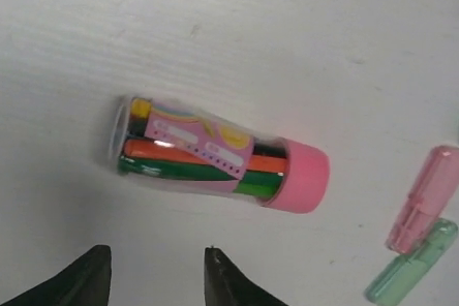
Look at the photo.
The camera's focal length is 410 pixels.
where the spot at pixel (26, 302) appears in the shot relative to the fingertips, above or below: below
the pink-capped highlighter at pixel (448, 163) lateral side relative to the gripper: right
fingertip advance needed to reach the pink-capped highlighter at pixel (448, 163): 12 cm
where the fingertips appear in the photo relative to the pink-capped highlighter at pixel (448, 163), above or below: below
